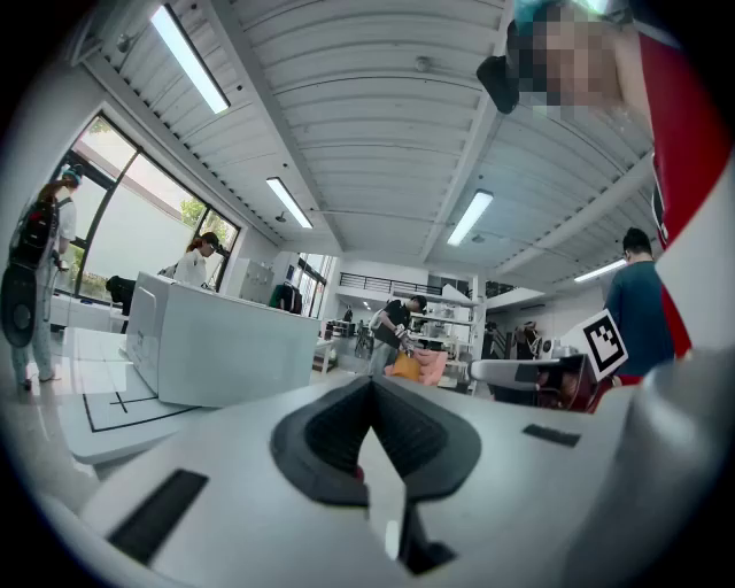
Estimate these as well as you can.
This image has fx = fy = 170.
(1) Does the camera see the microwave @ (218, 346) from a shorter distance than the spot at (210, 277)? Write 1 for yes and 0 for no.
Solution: 1
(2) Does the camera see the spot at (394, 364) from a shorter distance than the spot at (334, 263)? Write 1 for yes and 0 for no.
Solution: 1
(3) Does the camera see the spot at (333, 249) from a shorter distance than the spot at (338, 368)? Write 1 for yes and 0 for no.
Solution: 0
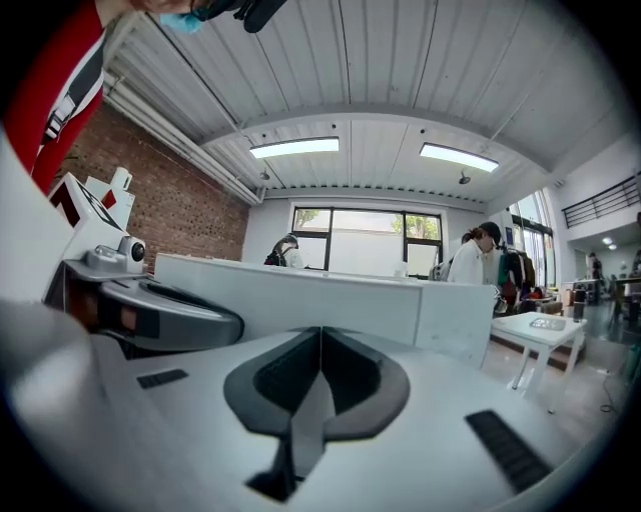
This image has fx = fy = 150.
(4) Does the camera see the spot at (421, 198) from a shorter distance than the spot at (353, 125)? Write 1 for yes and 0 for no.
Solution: 0
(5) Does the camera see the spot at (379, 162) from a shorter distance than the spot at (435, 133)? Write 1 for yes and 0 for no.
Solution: 0
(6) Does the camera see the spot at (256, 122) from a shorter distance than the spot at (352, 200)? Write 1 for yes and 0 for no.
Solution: 1
